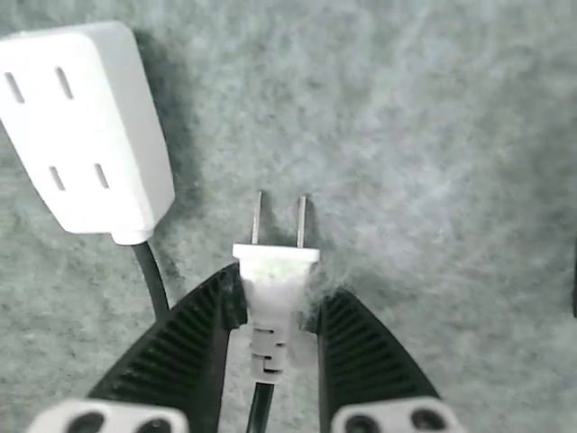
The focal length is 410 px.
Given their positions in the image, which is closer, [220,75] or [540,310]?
[220,75]

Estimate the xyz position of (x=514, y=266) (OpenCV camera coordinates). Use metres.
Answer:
(0.065, 0.015, 0.122)

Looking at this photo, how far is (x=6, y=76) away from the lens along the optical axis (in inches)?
3.43

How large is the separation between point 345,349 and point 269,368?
0.132 ft

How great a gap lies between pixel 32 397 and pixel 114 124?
0.479 feet

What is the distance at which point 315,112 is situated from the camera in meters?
0.105

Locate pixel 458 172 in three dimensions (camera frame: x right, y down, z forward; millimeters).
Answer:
(43, -12, 109)

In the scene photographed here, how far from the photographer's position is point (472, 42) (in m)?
0.095

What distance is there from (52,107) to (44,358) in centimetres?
11.6

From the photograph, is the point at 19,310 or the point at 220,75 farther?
the point at 19,310

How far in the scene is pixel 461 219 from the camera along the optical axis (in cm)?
11.6

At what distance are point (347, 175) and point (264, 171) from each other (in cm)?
2.3

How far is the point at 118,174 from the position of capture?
3.84 inches

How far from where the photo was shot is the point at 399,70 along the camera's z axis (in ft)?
0.324

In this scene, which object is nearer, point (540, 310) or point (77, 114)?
point (77, 114)

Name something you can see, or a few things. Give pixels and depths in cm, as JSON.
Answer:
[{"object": "white outlet block", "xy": [86, 125], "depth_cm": 9.1}, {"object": "white two-prong plug", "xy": [275, 263], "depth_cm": 11.2}]

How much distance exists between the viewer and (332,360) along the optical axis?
3.63 inches

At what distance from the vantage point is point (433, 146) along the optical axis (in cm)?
10.6
